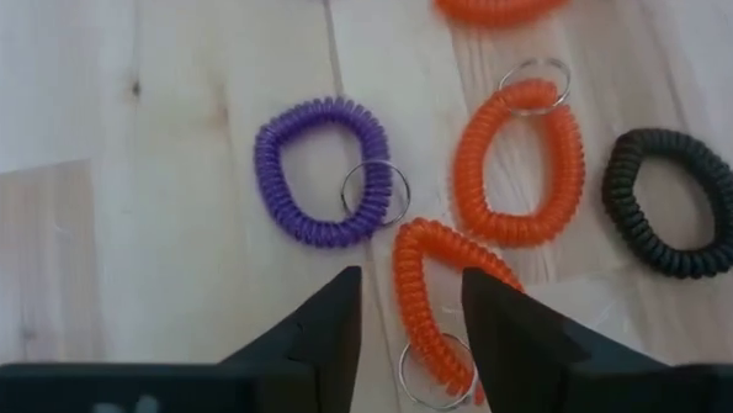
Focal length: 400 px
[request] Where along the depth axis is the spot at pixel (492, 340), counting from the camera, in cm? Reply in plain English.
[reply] From the viewpoint of this photo, the spot at pixel (492, 340) is 8.4 cm away.
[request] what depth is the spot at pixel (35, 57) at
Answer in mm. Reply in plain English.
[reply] The estimated depth of the spot at pixel (35, 57) from the camera is 156 mm.
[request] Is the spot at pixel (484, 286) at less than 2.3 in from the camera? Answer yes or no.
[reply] no
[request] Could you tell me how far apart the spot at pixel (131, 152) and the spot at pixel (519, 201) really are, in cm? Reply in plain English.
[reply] The vector from the spot at pixel (131, 152) to the spot at pixel (519, 201) has a length of 14.1 cm.
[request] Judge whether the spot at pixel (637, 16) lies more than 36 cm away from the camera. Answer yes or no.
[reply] no
